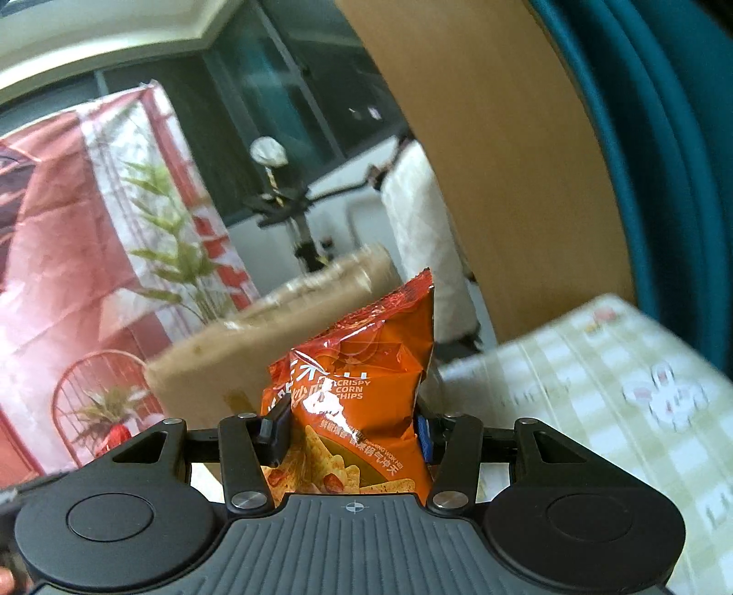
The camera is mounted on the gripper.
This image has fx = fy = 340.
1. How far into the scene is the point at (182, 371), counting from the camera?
Approx. 12.8 in
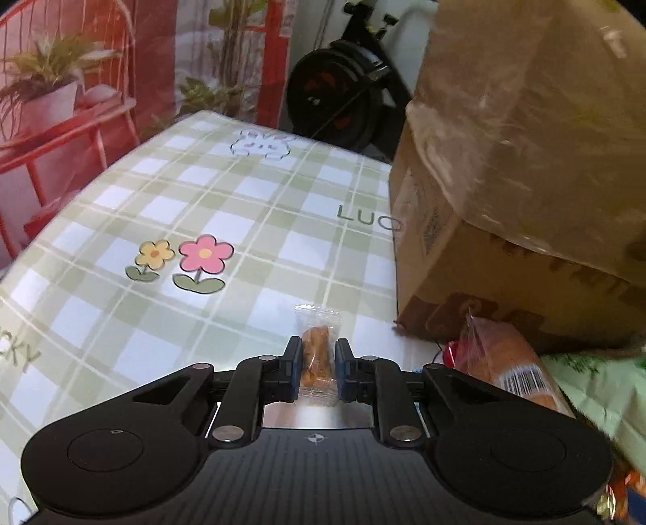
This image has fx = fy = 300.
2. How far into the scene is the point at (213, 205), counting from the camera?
Approx. 9.5 in
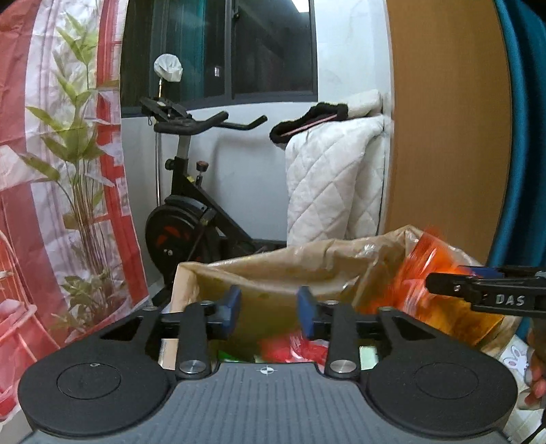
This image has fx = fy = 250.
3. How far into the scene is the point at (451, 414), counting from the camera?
Approx. 1.3 in
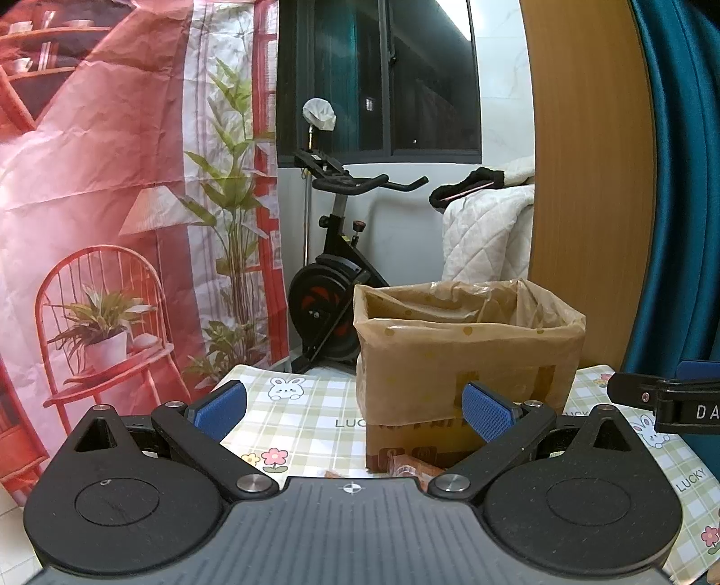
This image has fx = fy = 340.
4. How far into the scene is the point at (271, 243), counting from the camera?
Approx. 47.7 in
